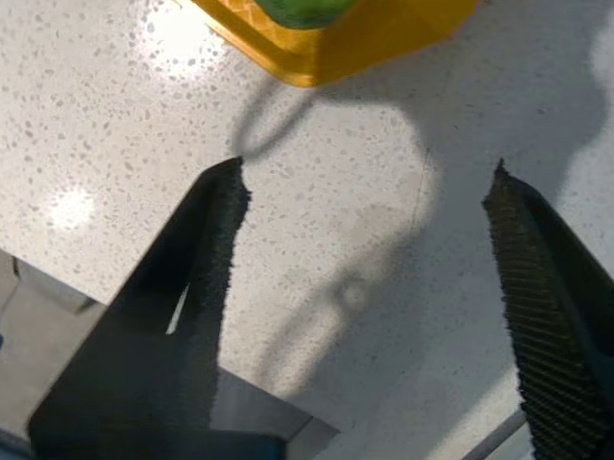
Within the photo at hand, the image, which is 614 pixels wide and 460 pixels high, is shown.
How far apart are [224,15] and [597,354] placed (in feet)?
0.787

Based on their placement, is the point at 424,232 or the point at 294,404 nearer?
the point at 424,232

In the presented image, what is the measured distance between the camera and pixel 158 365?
80 mm

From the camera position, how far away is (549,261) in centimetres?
10.0

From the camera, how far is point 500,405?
38.9cm

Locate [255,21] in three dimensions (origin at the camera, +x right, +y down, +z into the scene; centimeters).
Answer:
(-2.7, -10.6, 27.2)

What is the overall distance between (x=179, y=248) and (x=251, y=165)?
20.6 cm

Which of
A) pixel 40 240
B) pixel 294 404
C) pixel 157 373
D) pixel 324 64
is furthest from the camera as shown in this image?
pixel 294 404

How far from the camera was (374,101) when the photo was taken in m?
0.288

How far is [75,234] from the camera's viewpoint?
1.047 ft

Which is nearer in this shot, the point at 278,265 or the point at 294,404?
the point at 278,265

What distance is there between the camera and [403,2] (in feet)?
0.823

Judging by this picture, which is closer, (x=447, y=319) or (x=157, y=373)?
(x=157, y=373)

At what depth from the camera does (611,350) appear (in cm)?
8.6

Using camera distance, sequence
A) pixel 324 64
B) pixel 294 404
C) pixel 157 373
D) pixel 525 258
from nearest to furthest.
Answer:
pixel 157 373 < pixel 525 258 < pixel 324 64 < pixel 294 404

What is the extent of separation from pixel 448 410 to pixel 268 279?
166 mm

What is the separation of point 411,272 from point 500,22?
0.152m

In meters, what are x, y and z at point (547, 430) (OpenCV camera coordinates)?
(0.041, 0.034, 0.093)

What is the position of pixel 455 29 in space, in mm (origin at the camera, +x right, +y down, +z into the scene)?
(68, -93, 248)

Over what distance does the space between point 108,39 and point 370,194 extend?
0.528 feet

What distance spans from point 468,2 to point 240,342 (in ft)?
0.791

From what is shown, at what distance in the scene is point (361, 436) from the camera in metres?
0.398

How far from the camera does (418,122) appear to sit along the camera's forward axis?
0.963ft
